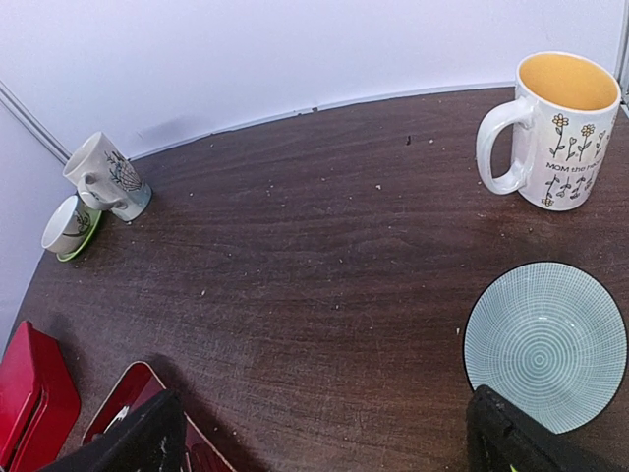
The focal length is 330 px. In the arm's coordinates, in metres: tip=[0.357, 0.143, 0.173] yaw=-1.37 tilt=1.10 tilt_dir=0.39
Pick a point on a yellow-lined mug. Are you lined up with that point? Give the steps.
Yellow-lined mug: at (562, 112)
Spot straight below the gripper: (400, 431)
Offset right in the picture: about 0.159 m
Offset up in the picture: about 0.156 m
Picture right, in the arm's axes = (cos(yaw), sin(yaw)) = (cos(-1.37), sin(-1.37)) = (0.199, -0.980)
Picture up, in the arm's axes = (-sin(yaw), cos(yaw)) = (0.980, 0.199)
Move = offset right * picture right + offset up * picture up = 0.159 * (0.199, -0.980) + 0.156 * (0.980, 0.199) = (0.185, -0.125) m
Target = tip + move = (0.357, 0.143) + (0.185, -0.125) = (0.542, 0.018) m
Length of the move = sqrt(0.185^2 + (-0.125)^2) = 0.223 m
Lined up (within 0.02 m)? 0.223 >= 0.02, so no
